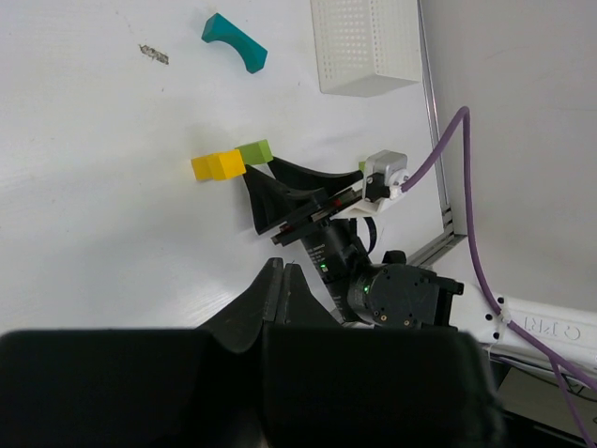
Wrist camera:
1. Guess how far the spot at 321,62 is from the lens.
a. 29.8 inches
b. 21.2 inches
b
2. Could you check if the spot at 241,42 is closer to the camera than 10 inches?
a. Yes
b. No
b
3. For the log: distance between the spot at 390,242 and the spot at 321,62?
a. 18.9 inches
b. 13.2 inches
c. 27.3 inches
b
